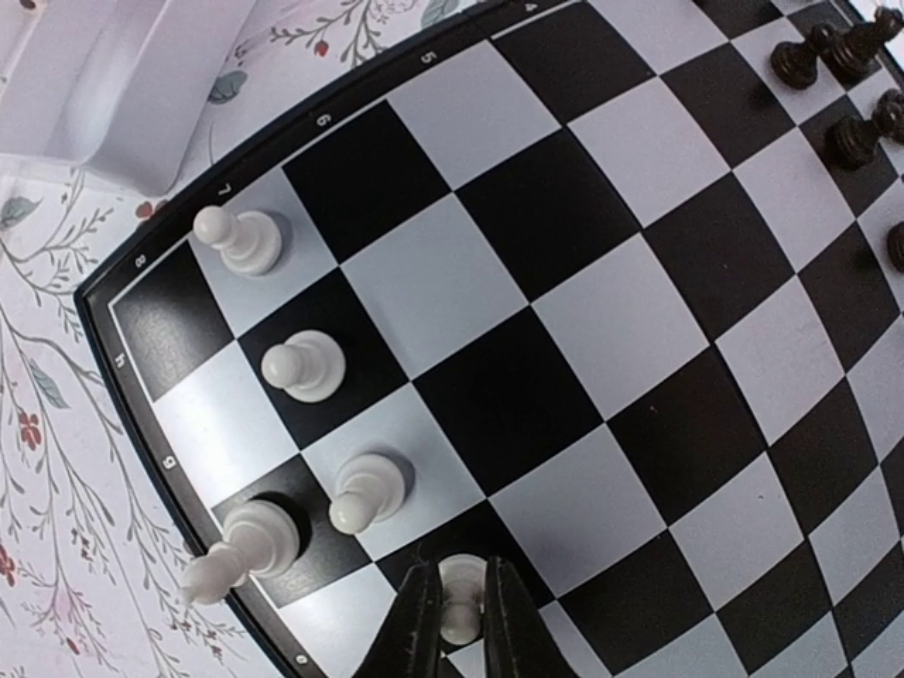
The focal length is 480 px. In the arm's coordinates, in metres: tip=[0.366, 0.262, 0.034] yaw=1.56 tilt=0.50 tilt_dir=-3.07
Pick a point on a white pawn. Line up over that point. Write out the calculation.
White pawn: at (246, 239)
Where the gripper would land: (462, 563)
Error right in the picture: about -0.046 m
Error up in the picture: about 0.076 m
Picture right, in the arm's axes = (cos(yaw), sin(yaw)) = (cos(1.56), sin(1.56)) = (0.011, 1.000)
Picture up, in the arm's axes = (-sin(yaw), cos(yaw)) = (-1.000, 0.011)
Move = error right * picture right + error up * picture up = -0.046 * (0.011, 1.000) + 0.076 * (-1.000, 0.011) = (-0.077, -0.045) m
Target = tip + move = (0.366, 0.262) + (-0.077, -0.045) = (0.289, 0.217) m
Length of the move = sqrt((-0.077)^2 + (-0.045)^2) = 0.089 m
Lined up before the move (within 0.02 m)? 0.089 >= 0.02, so no
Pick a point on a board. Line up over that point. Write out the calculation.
Board: at (585, 250)
Where the gripper would land: (462, 563)
Error right in the picture: about 0.030 m
Error up in the picture: about 0.071 m
Picture right, in the arm's axes = (cos(yaw), sin(yaw)) = (cos(1.56), sin(1.56)) = (0.011, 1.000)
Picture up, in the arm's axes = (-sin(yaw), cos(yaw)) = (-1.000, 0.011)
Move = error right * picture right + error up * picture up = 0.030 * (0.011, 1.000) + 0.071 * (-1.000, 0.011) = (-0.071, 0.031) m
Target = tip + move = (0.366, 0.262) + (-0.071, 0.031) = (0.295, 0.293) m
Length of the move = sqrt((-0.071)^2 + 0.031^2) = 0.077 m
Lined up before the move (within 0.02 m)? 0.077 >= 0.02, so no
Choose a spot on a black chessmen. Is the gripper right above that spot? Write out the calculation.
Black chessmen: at (795, 60)
Where the gripper would land: (462, 563)
Error right in the picture: about 0.101 m
Error up in the picture: about 0.129 m
Picture right, in the arm's axes = (cos(yaw), sin(yaw)) = (cos(1.56), sin(1.56)) = (0.011, 1.000)
Picture up, in the arm's axes = (-sin(yaw), cos(yaw)) = (-1.000, 0.011)
Move = error right * picture right + error up * picture up = 0.101 * (0.011, 1.000) + 0.129 * (-1.000, 0.011) = (-0.128, 0.102) m
Target = tip + move = (0.366, 0.262) + (-0.128, 0.102) = (0.238, 0.364) m
Length of the move = sqrt((-0.128)^2 + 0.102^2) = 0.164 m
Lined up (within 0.02 m)? 0.164 >= 0.02, so no
